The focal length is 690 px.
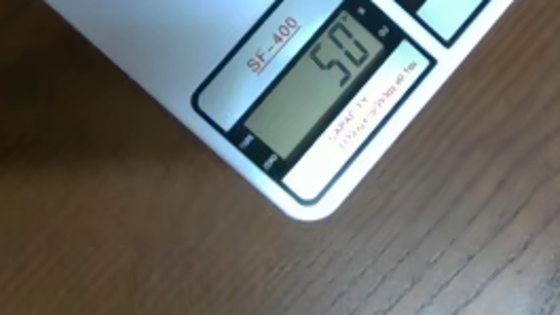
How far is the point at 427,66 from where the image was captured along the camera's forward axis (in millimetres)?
241

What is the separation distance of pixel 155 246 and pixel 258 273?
3.9 centimetres

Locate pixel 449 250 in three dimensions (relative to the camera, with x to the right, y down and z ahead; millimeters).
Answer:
(61, 33, 254)

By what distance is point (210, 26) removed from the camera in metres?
0.231

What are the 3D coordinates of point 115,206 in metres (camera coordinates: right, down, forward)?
(-0.060, 0.017, 0.251)

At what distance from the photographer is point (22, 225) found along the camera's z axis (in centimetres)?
25.0

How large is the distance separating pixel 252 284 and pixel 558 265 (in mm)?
111

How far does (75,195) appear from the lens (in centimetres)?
25.1

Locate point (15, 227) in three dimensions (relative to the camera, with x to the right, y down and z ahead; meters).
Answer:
(-0.096, 0.025, 0.250)

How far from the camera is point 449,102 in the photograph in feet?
0.832

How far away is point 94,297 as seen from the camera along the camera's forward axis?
0.824 ft

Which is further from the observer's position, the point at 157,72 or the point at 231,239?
the point at 231,239

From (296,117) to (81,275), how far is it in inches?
3.80

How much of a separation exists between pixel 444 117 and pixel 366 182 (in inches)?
1.48

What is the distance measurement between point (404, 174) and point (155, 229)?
9.3 cm

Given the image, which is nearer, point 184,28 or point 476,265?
point 184,28

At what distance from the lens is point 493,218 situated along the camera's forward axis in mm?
254

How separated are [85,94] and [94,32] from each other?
29 millimetres

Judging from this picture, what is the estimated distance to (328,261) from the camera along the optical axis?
0.830 feet

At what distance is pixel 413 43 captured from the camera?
23.9 cm
